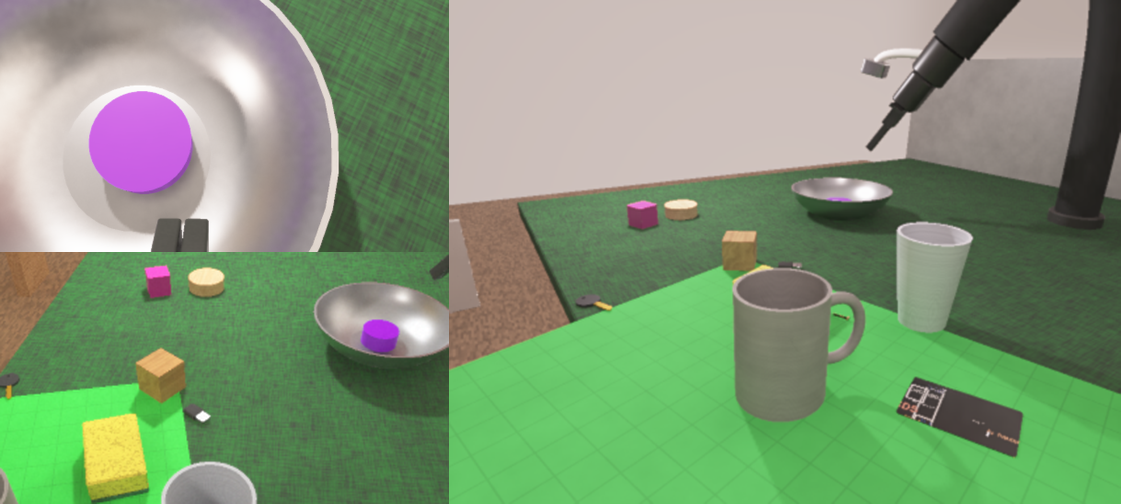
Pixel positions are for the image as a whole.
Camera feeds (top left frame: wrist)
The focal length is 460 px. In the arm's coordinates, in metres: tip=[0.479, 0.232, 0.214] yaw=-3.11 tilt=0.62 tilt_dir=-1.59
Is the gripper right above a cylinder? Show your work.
Cylinder: pixel (141, 143)
Where the gripper would land, going straight down: (194, 227)
Gap right in the picture ≈ -0.026 m
Gap up in the picture ≈ 0.039 m
Picture right, in the arm's axes = (cos(yaw), sin(yaw)) = (cos(-3.11), sin(-3.11)) = (-1.000, -0.032)
Picture up, in the arm's axes = (-sin(yaw), cos(yaw)) = (0.032, -1.000)
Move = gap right × picture right + gap up × picture up = -0.026 × (-1.000, -0.032) + 0.039 × (0.032, -1.000) = (0.027, -0.038) m
New position = tip + move = (0.479, 0.232) + (0.027, -0.038) = (0.506, 0.194) m
Length of the move = √(0.027² + (-0.038)²) = 0.047 m
Lined up (within 0.02 m)? 0.047 ≥ 0.02, so no
